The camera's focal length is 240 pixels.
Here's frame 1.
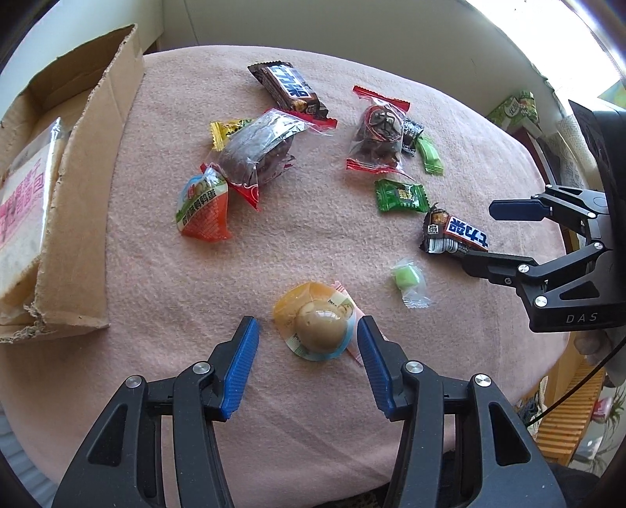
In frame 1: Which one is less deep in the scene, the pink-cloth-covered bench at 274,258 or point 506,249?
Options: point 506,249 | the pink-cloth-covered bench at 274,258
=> the pink-cloth-covered bench at 274,258
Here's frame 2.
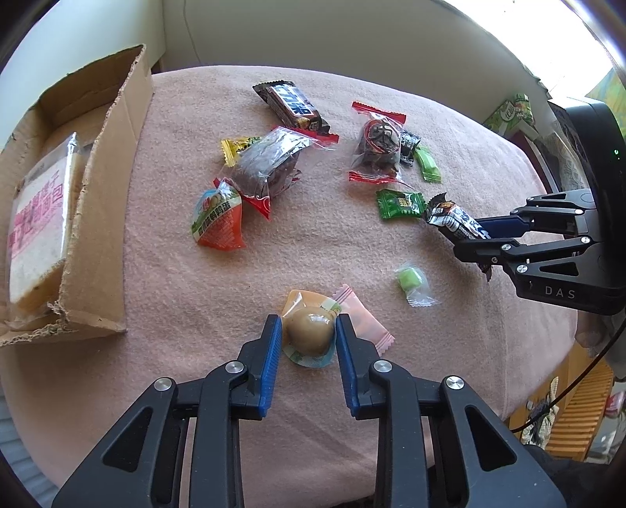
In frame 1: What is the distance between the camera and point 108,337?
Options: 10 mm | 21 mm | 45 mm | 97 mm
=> 97 mm
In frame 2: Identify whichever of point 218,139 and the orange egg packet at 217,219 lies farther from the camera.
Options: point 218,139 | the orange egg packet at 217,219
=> point 218,139
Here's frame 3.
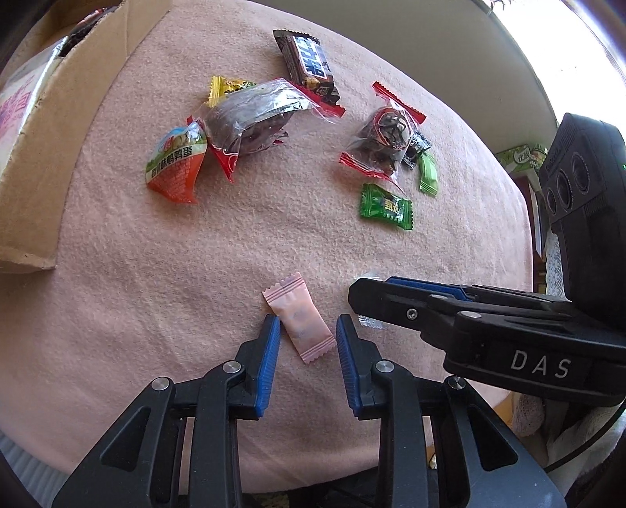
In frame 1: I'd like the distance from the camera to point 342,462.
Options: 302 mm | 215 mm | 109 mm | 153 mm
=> 109 mm
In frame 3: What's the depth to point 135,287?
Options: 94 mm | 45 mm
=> 94 mm
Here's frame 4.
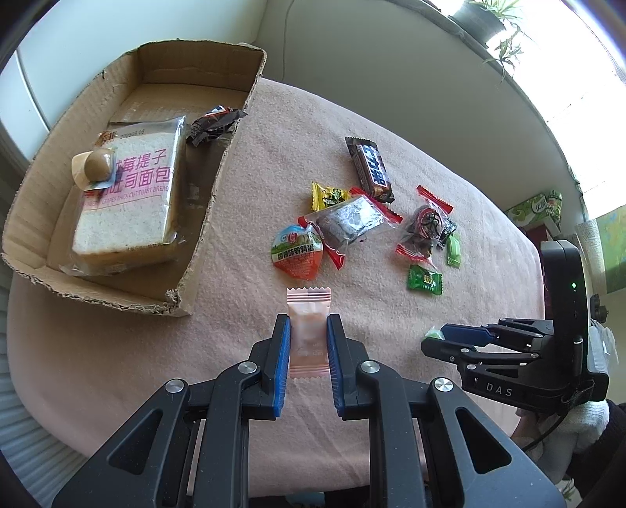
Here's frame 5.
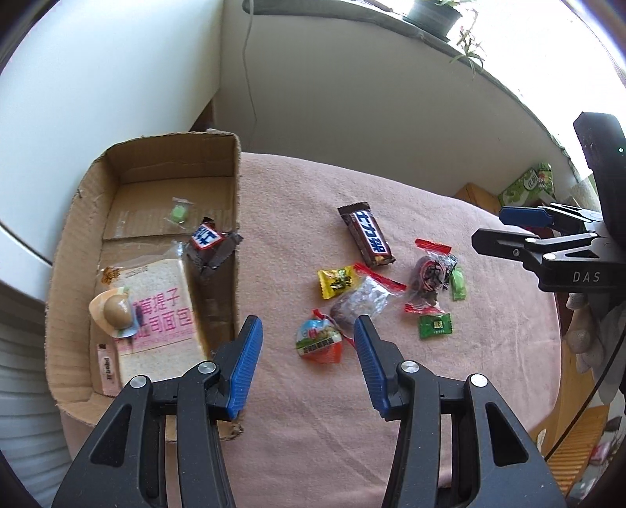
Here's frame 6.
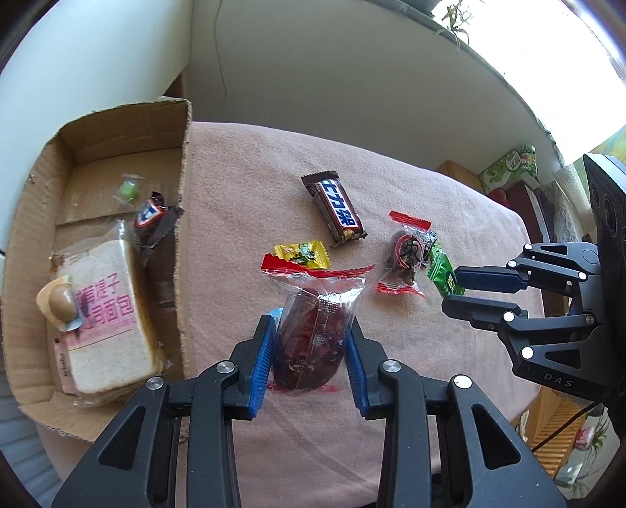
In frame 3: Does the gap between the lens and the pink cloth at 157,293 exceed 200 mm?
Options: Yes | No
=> No
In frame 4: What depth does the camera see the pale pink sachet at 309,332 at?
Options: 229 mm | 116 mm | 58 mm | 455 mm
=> 116 mm
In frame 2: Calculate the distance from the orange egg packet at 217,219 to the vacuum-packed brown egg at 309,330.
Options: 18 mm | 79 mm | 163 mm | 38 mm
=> 79 mm
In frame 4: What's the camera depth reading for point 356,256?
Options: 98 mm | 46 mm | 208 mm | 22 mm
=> 208 mm
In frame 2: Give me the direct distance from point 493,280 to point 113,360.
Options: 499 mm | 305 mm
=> 305 mm
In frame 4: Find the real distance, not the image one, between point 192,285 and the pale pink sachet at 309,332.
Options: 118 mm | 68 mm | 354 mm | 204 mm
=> 68 mm
